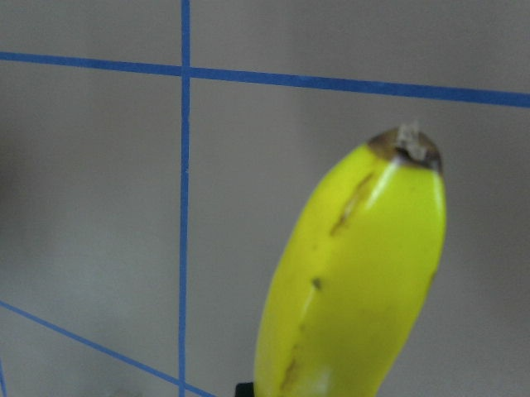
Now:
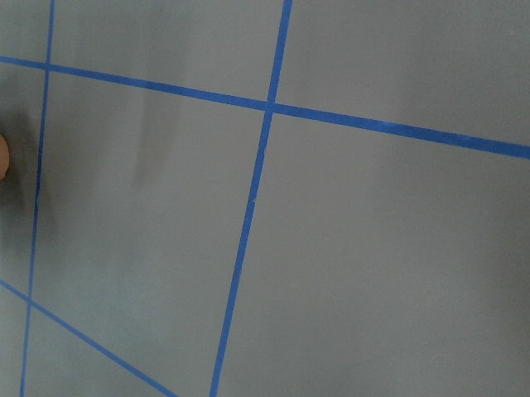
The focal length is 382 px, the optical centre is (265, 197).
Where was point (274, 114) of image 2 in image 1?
[191, 79]
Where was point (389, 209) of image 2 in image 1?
[315, 164]
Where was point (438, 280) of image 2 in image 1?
hidden
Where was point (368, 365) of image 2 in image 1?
hidden
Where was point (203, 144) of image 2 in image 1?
[126, 119]
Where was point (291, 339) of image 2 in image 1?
[244, 299]
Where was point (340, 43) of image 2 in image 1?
out of view
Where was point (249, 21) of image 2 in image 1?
out of view
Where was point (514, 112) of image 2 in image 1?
[421, 51]
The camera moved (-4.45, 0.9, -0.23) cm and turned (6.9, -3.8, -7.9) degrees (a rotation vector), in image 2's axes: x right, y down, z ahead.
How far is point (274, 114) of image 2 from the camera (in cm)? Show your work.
Match in image 1: (191, 79)
Lens distortion: small
Without the rotation = (191, 79) rotated by (-6.9, 3.8, 7.9) degrees = (232, 122)
Parallax in x = 232 − 274 = -42 px
Pixels from centre = 232 − 265 = -33 px
Depth = (focal length × move right − pixels from centre × move ahead) / parallax = (382 × (-4.45) − (-33) × (-0.23)) / (-42) = (-1699.9 − 7.59) / (-42) = -1707.49 / (-42) = 40.7 cm
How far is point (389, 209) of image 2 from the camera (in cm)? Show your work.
Match in image 1: (315, 164)
Lens distortion: small
Without the rotation = (315, 164) rotated by (-6.9, 3.8, 7.9) degrees = (342, 219)
Parallax in x = 342 − 389 = -47 px
Pixels from centre = 342 − 265 = 77 px
Depth = (focal length × move right − pixels from centre × move ahead) / parallax = (382 × (-4.45) − 77 × (-0.23)) / (-47) = (-1699.9 − (-17.71)) / (-47) = -1682.19 / (-47) = 35.8 cm
